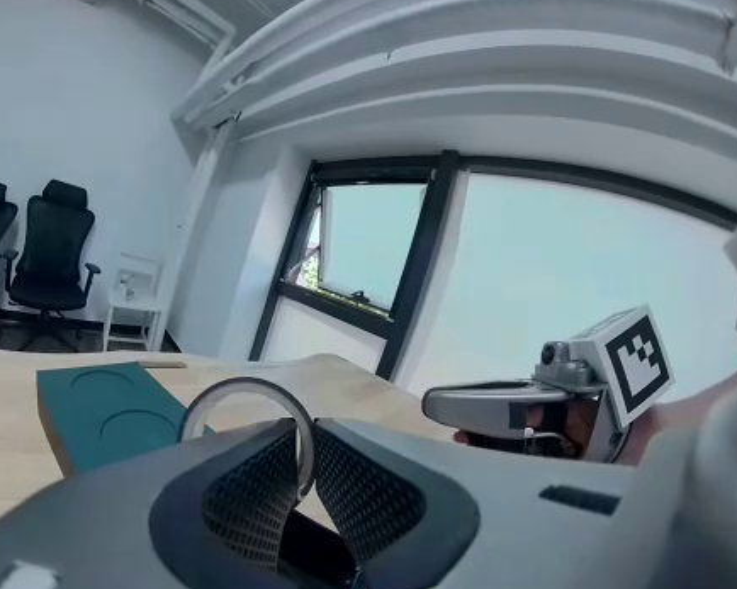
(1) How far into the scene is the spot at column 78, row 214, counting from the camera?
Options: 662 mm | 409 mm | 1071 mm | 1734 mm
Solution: 1071 mm
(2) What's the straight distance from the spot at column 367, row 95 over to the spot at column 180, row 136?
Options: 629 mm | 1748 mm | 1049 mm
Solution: 1748 mm
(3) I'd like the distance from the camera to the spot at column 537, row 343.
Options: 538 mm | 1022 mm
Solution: 1022 mm
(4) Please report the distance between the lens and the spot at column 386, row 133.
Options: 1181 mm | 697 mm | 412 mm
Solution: 1181 mm
